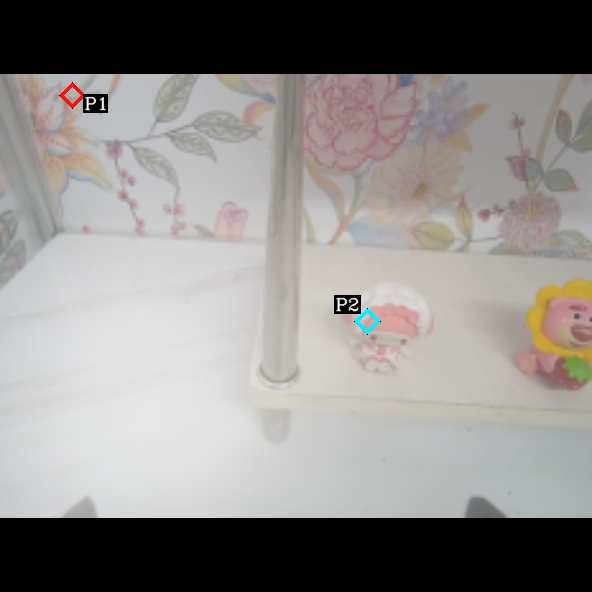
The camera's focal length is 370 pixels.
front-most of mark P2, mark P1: mark P2
